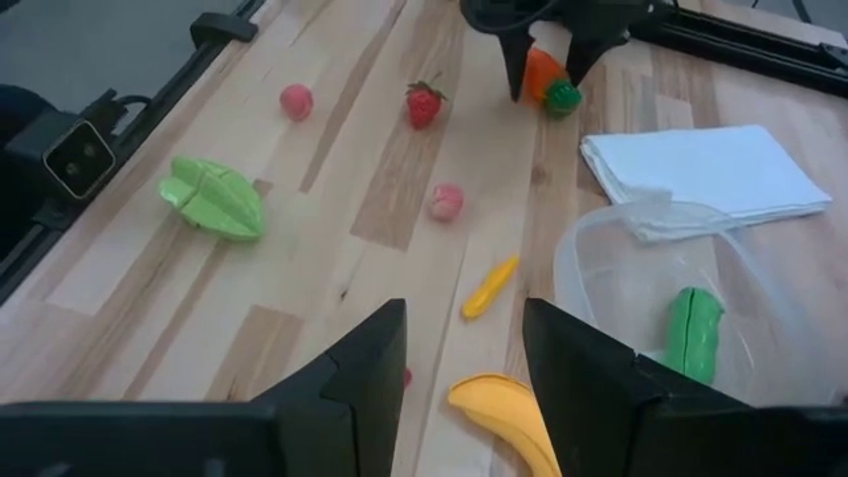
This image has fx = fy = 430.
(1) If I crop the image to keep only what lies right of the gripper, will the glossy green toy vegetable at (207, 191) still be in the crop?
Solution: No.
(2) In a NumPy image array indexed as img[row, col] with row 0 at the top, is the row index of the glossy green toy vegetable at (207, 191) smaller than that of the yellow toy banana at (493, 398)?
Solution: Yes.
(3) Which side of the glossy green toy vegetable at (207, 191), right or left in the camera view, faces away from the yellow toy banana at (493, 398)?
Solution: Left.
